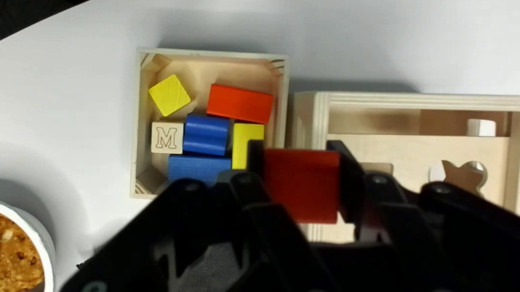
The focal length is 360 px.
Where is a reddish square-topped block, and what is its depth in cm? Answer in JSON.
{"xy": [301, 171], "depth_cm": 15.0}
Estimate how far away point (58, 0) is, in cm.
107.9
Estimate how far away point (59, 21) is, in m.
0.365
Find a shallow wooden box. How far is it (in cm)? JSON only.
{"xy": [256, 72], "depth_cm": 36.0}
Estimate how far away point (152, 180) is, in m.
0.339
